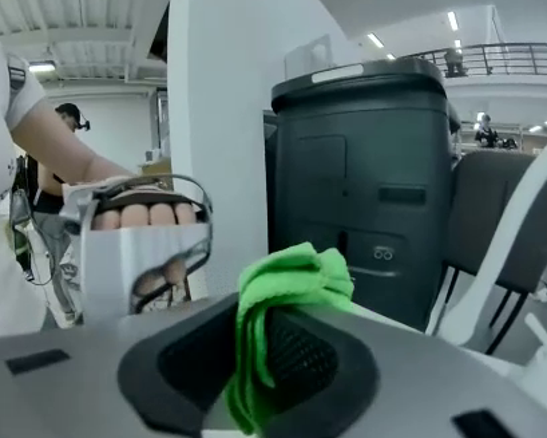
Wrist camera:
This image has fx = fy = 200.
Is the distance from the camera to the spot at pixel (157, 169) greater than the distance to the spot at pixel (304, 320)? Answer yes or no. yes
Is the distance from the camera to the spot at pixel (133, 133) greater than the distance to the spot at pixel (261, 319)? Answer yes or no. yes
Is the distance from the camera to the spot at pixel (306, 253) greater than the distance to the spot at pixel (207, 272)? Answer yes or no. no
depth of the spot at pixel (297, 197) 62.8 cm
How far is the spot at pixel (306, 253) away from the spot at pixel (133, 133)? 353.9 cm
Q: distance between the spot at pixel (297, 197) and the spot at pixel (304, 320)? 56.3 cm
